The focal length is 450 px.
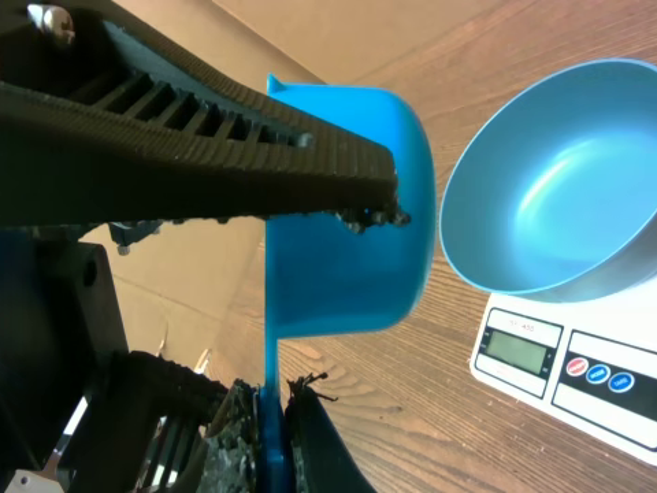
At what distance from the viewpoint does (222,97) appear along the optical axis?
0.245 ft

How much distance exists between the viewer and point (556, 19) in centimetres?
51.7

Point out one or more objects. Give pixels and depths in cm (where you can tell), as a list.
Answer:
- bright blue scoop (344, 281)
- white scale (631, 390): 28.6 cm
- teal bowl (563, 178): 36.9 cm

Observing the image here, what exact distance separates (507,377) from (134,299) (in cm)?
72.3

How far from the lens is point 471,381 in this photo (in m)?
0.402

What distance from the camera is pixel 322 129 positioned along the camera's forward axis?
0.249 feet

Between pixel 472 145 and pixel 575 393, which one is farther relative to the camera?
pixel 472 145

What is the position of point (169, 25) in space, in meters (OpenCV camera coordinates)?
(-0.306, -0.424, 0.819)

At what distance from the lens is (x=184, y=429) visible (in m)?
0.148

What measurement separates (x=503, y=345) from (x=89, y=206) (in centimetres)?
36.6

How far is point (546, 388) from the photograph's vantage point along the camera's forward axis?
1.079ft

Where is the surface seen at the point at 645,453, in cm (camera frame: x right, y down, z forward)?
(17.9, 11.8, 27.1)

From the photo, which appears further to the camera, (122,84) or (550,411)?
(550,411)

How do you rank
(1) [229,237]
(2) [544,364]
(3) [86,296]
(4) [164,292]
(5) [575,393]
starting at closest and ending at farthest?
(3) [86,296] < (5) [575,393] < (2) [544,364] < (4) [164,292] < (1) [229,237]

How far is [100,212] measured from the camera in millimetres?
58

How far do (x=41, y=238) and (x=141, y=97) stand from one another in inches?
2.59

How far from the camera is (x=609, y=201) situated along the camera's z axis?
1.100ft

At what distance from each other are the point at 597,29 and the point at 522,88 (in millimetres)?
82
